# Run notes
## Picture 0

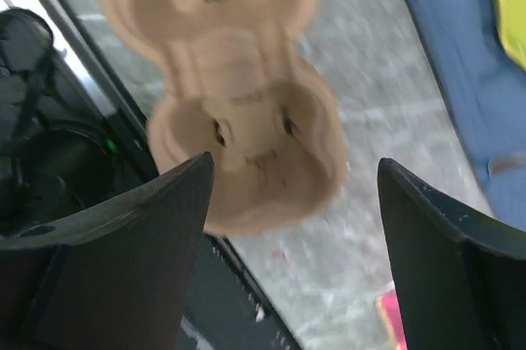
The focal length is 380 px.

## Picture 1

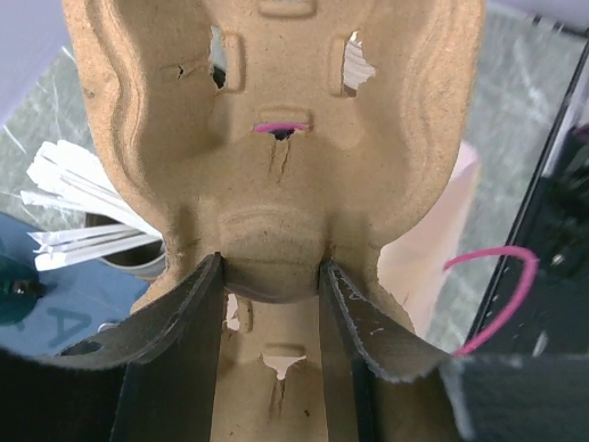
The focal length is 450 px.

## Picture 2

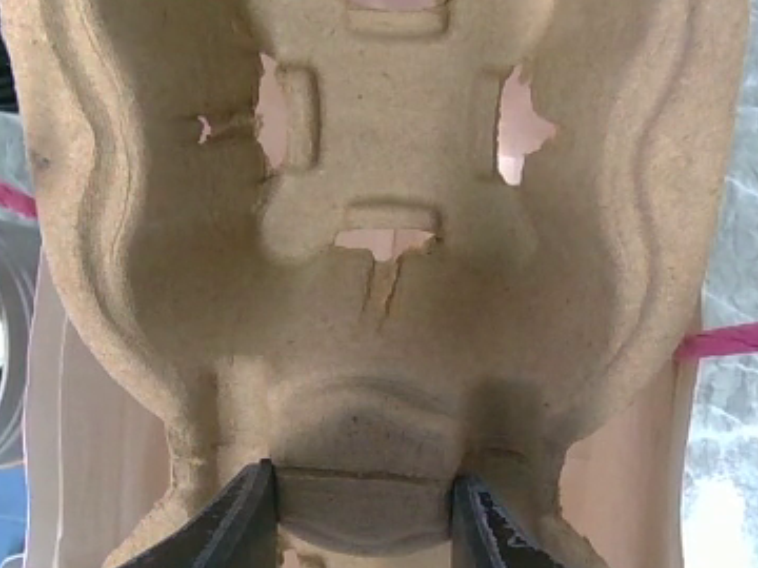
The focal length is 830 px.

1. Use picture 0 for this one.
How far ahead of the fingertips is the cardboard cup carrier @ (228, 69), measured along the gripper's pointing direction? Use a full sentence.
Projected onto the approach axis, the distance from the fingertips to the cardboard cup carrier @ (228, 69) comes to 2.6 inches.
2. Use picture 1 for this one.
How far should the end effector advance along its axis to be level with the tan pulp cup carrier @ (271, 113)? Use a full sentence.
Along the gripper's pointing direction, the tan pulp cup carrier @ (271, 113) lies ahead of the fingertips by 2.1 inches.
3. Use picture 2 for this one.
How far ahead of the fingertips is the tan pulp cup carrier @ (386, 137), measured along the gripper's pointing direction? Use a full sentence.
The forward offset of the tan pulp cup carrier @ (386, 137) from the gripper's fingertips along the gripper's pointing direction is 2.2 inches.
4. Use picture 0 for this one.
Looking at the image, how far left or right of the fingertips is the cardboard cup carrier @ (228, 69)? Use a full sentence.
The left/right displacement of the cardboard cup carrier @ (228, 69) relative to the tool tip is 1.5 inches left.
